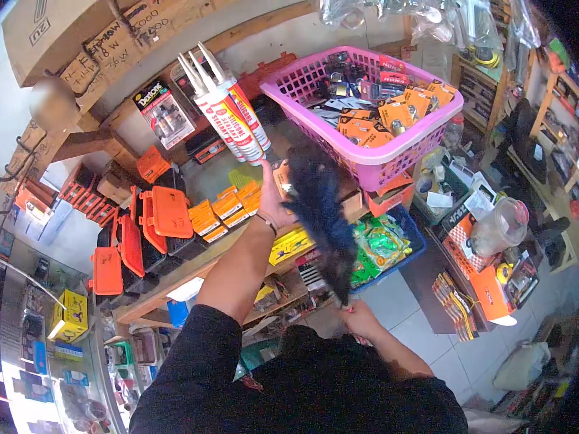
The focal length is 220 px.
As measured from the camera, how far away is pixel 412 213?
79.0 cm

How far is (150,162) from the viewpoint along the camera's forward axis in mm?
559

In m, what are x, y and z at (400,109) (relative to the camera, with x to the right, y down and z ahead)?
(0.216, -0.202, 0.350)

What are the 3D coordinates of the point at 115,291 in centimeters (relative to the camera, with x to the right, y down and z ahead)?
(-42.3, 18.4, 40.1)

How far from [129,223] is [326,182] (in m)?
0.45

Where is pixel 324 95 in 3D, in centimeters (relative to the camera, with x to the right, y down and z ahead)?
(10.8, -35.0, 57.0)

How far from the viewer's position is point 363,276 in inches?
28.56

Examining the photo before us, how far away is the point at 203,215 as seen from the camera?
434 mm

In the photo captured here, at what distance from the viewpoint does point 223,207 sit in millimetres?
422

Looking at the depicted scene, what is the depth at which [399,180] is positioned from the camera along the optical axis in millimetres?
577

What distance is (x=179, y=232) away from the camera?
1.286ft

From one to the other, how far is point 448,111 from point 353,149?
0.691 ft

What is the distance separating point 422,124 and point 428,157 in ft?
1.85

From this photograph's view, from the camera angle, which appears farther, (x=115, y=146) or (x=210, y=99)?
(x=115, y=146)

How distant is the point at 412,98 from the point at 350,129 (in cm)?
15.2

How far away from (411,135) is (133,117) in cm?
72.3

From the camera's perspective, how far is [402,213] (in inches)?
32.13

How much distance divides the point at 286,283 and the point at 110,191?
0.75 metres

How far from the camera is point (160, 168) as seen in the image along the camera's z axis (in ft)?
1.87
